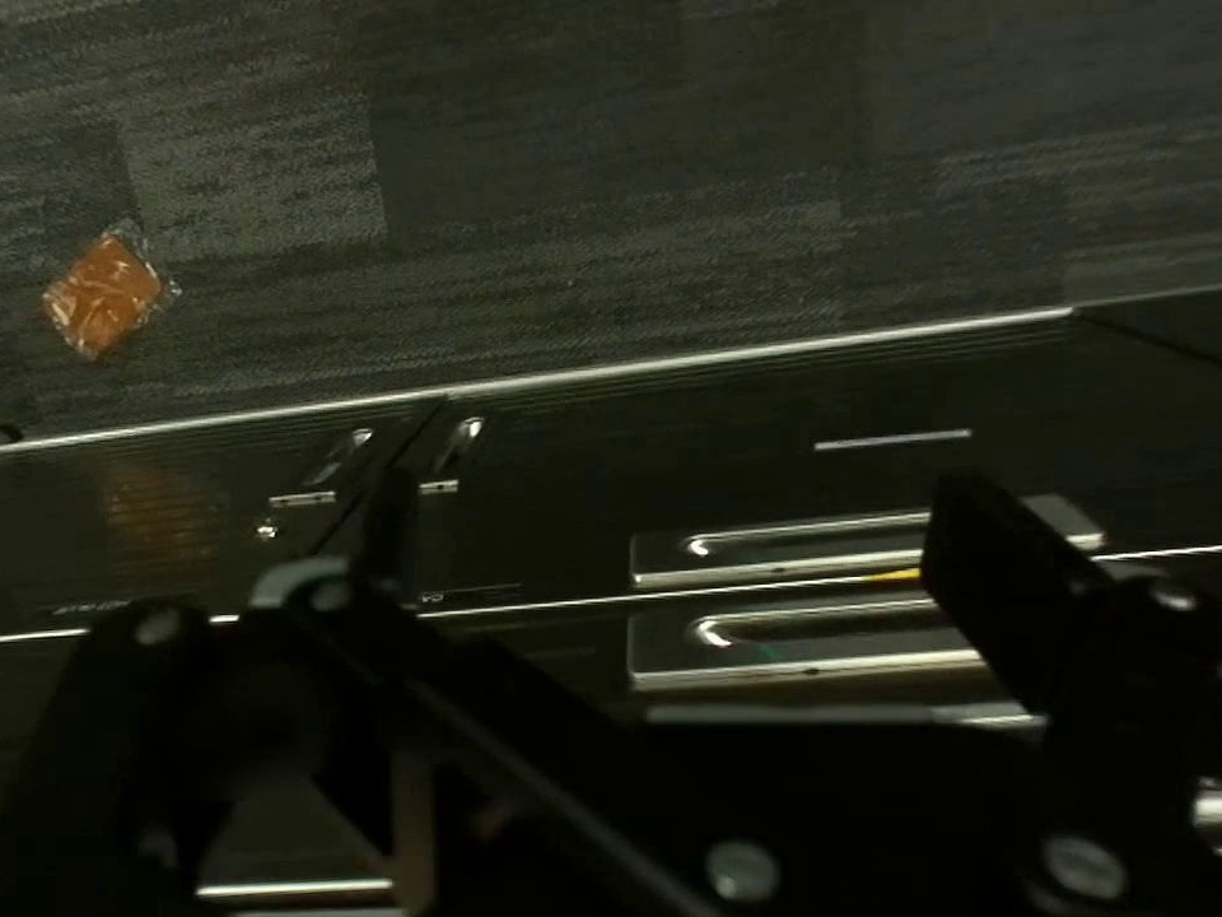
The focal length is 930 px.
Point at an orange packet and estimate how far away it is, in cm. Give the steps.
Position in the image: (102, 294)
Edge pixels: (80, 255), (137, 329)
Apparent size = sqrt((137 - 80)**2 + (329 - 255)**2) = 93 px
True size ~ 10.3 cm
Depth = focal length * true size / apparent size = 930 * 10.3 / 93 = 103.0 cm
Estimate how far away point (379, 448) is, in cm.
79.3
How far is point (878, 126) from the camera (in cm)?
91.7
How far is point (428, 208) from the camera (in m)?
1.00
